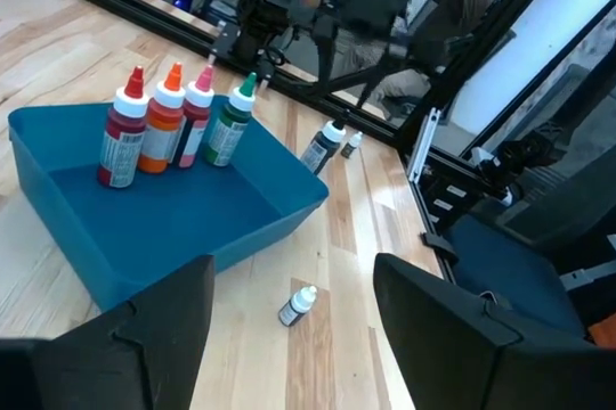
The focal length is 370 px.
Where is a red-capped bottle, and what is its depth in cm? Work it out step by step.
Pixel: (122, 132)
Opposite edges: (106, 123), (144, 130)
Size in the image = sqrt((144 - 106)**2 + (130 - 123)**2) = 39 px
Physical size ~ 3.2 cm
Distance from the camera = focal length * physical size / size in the image = 370 * 3.2 / 39 = 30.4 cm
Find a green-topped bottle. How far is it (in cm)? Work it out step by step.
Pixel: (234, 115)
Opposite edges: (212, 163), (254, 73)
Size in the image = sqrt((254 - 212)**2 + (163 - 73)**2) = 99 px
Physical size ~ 11.7 cm
Distance from the camera = focal length * physical size / size in the image = 370 * 11.7 / 99 = 43.7 cm
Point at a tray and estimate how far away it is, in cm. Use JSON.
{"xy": [207, 210], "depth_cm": 40.3}
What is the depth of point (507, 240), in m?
1.471
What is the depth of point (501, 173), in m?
0.809
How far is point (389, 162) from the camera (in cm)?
71.6
